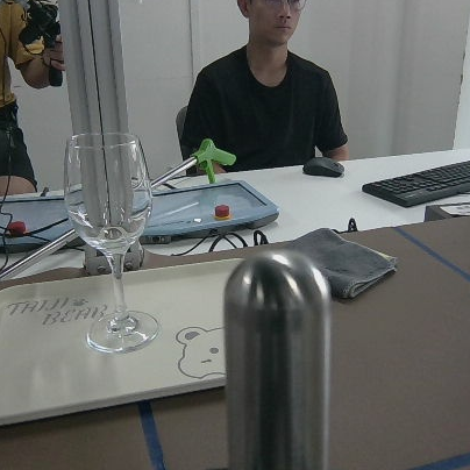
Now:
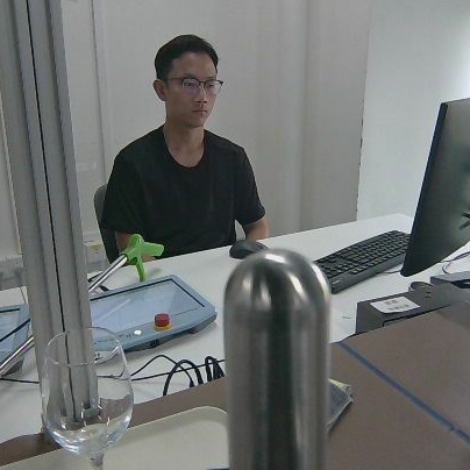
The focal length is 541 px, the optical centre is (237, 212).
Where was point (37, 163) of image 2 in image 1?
out of view
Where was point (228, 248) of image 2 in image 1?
[302, 166]
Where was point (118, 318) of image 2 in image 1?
[181, 212]
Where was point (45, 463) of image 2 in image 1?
[82, 286]
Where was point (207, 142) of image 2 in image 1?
[291, 63]
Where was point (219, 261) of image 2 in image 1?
[291, 175]
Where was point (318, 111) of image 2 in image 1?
[417, 46]
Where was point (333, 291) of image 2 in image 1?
[405, 204]
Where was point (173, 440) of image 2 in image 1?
[205, 283]
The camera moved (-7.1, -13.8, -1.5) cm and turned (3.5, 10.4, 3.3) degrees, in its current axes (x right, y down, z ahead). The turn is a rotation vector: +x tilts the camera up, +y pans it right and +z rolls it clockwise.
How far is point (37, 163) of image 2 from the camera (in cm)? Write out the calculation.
In image 1: out of view, so can't triangulate
Estimated depth ≈ 53.2 cm
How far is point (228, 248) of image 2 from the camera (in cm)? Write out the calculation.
In image 1: (302, 166)
Lens distortion: small
Without the rotation = (302, 166) rotated by (-3.5, -10.4, -3.3) degrees = (202, 199)
Parallax in y = 199 − 248 = -49 px
Pixels from centre = 199 − 212 = -13 px
Depth = (focal length × move down − pixels from centre × move ahead) ÷ parallax = (541 × (-13.8) − (-13) × (-1.5)) ÷ (-49) = (-7465.8 − 19.5) ÷ (-49) = -7485.3 ÷ (-49) = 152.8 cm
